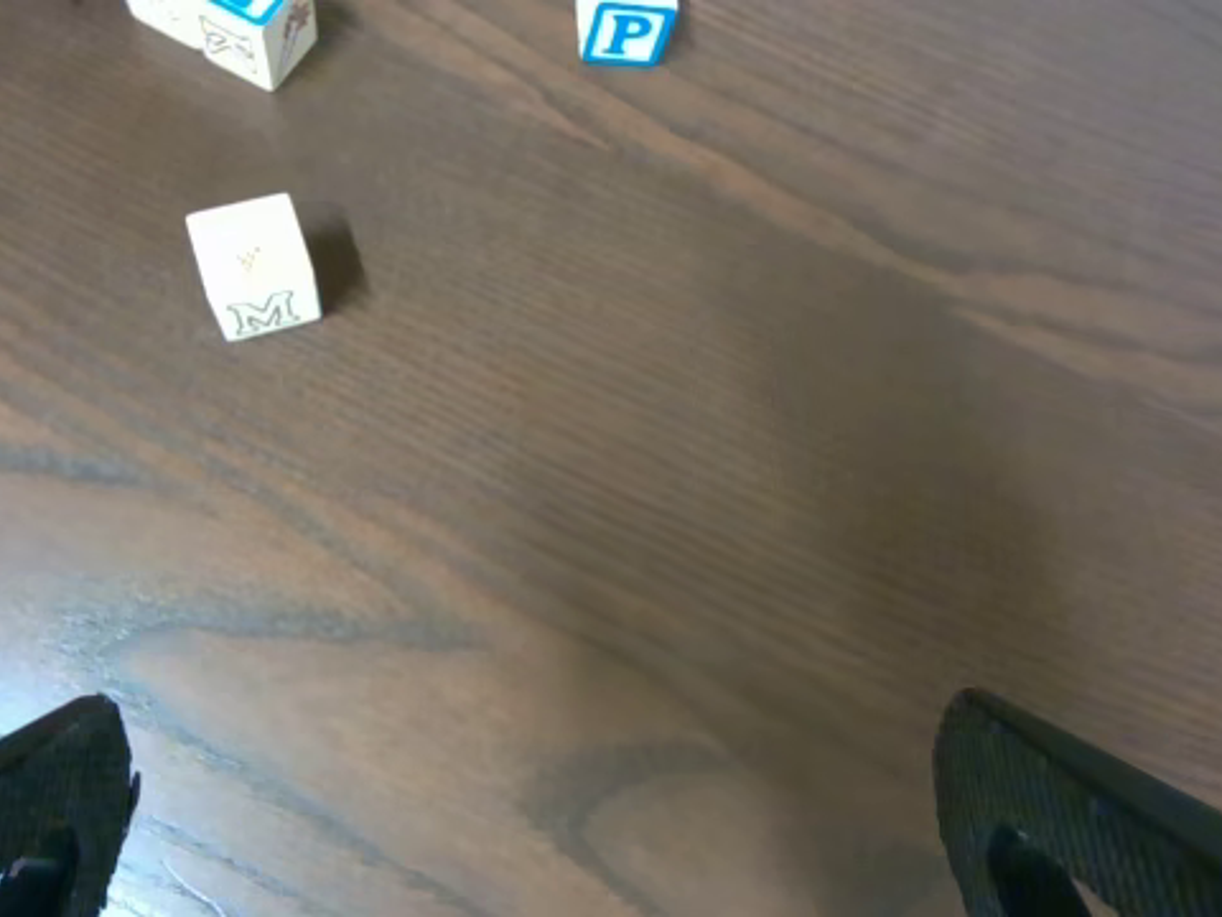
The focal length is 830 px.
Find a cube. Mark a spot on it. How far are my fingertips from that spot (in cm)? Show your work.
Where the fingertips would meet: at (517, 758), depth ≈ 9.5 cm
Cube: at (281, 36), depth ≈ 27.1 cm
Forward = object depth - fingertip depth = 27.1 - 9.5 = 17.6 cm
Right of the fingertips ≈ -7.8 cm
Down from the fingertips ≈ -17.3 cm
Straight-line distance = √(forward² + right² + down²) = √(17.6² + (-7.8)² + (-17.3)²) = 25.9 cm
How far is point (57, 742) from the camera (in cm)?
8.4
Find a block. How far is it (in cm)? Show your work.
Location: (248, 238)
Opposite edges: (238, 204), (271, 330)
Apparent size = √((271 - 238)² + (330 - 204)²) = 130 px
True size ≈ 3.8 cm
Distance from the camera = focal length · true size / apparent size = 830 · 3.8 / 130 = 24.3 cm
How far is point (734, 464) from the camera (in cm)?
27.2
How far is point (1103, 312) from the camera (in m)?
0.313
